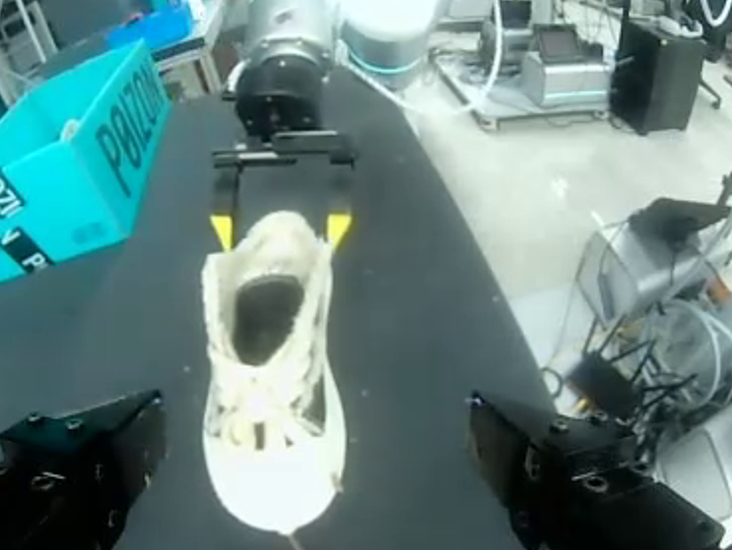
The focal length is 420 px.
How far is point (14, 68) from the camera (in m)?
2.93
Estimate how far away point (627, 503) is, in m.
0.05
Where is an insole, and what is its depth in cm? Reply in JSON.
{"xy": [268, 302], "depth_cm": 28.7}
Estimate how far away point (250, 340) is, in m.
0.27
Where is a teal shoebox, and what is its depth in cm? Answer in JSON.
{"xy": [48, 189], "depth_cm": 41.5}
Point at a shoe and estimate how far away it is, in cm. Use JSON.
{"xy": [272, 412], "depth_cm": 23.3}
